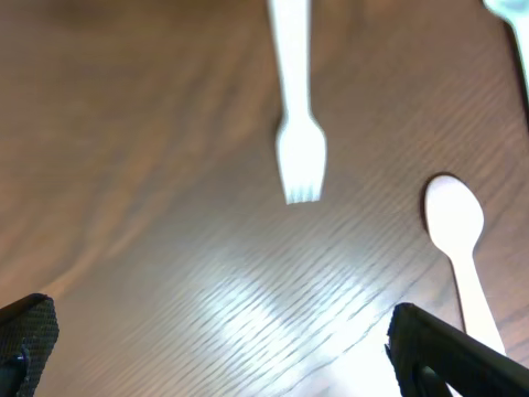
In image terms, which way, left or right, should the gripper shift to go from the fork near (x=300, y=136) over to the spoon near (x=454, y=210)? Right.
Should a hand pushing the fork near (x=300, y=136) toward the gripper rest on its left side, camera's view? No.
Say the spoon near (x=454, y=210) is blown rightward. Does it drift toward the edge or the middle of the image? The edge.
